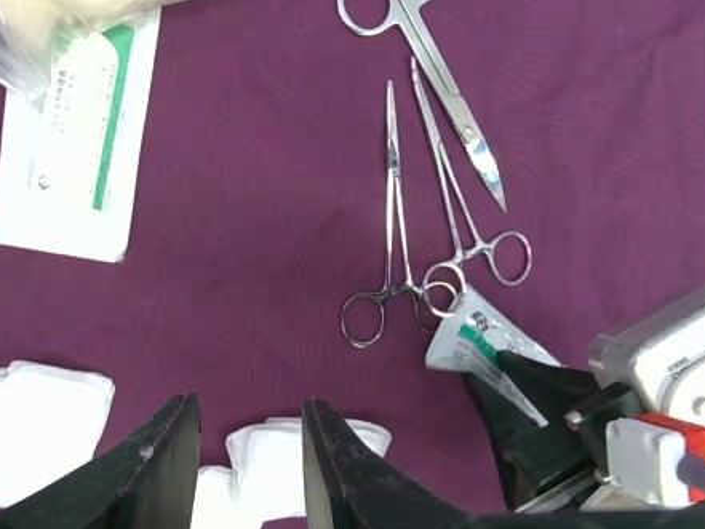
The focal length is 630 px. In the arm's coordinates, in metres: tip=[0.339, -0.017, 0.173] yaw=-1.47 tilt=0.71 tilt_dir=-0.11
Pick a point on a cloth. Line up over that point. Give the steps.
Cloth: pixel (42, 414)
Going straight down, the gripper lands at: (203, 309)
Offset right in the picture ≈ -0.077 m
Offset up in the picture ≈ -0.046 m
Picture right, in the arm's axes = (cos(yaw), sin(yaw)) = (cos(-1.47), sin(-1.47)) = (0.101, -0.995)
Picture up, in the arm's axes = (-sin(yaw), cos(yaw)) = (0.995, 0.101)
Move = offset right · picture right + offset up · picture up = -0.077 · (0.101, -0.995) + (-0.046) · (0.995, 0.101) = (-0.054, 0.072) m
New position = tip + move = (0.339, -0.017) + (-0.054, 0.072) = (0.285, 0.055) m
Distance to move = √((-0.054)² + 0.072²) = 0.090 m
Lined up before the move (within 0.02 m)? 0.090 ≥ 0.02, so no
